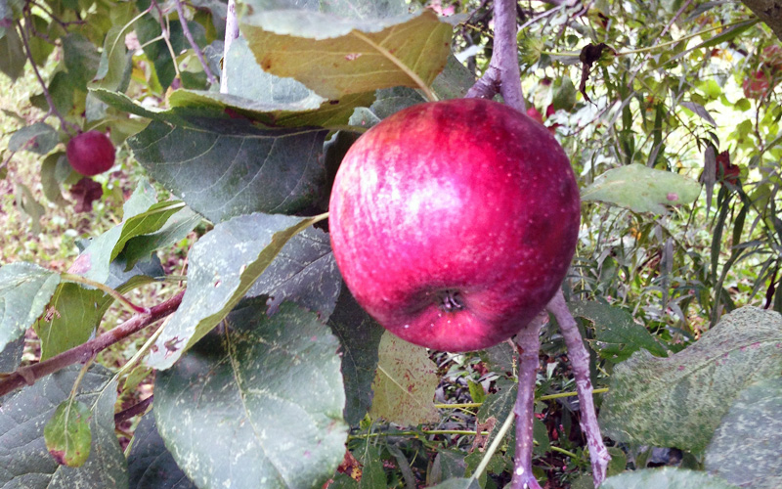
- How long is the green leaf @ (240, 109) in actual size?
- 9.6 centimeters or so.
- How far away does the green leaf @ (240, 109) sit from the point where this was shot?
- Around 25.4 centimeters.
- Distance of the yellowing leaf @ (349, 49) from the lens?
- Maybe 23.0 centimeters.
